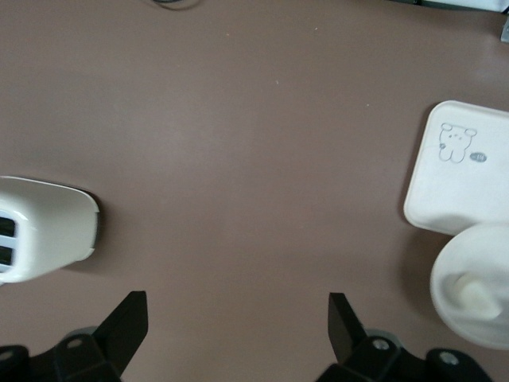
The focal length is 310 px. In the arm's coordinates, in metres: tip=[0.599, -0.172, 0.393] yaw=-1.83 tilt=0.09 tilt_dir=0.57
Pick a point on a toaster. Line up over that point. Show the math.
Toaster: pixel (44, 227)
Where the gripper would land: (266, 222)
Gap right in the picture ≈ -0.315 m
Gap up in the picture ≈ 0.015 m
Picture right, in the arm's axes = (cos(yaw), sin(yaw)) = (cos(-1.83), sin(-1.83)) = (-0.256, -0.967)
Picture up, in the arm's axes = (-sin(yaw), cos(yaw)) = (0.967, -0.256)
Move = gap right × picture right + gap up × picture up = -0.315 × (-0.256, -0.967) + 0.015 × (0.967, -0.256) = (0.095, 0.301) m
Target = tip + move = (0.599, -0.172) + (0.095, 0.301) = (0.694, 0.129) m
Length of the move = √(0.095² + 0.301²) = 0.316 m
Already lined up (within 0.02 m)? 0.316 ≥ 0.02, so no
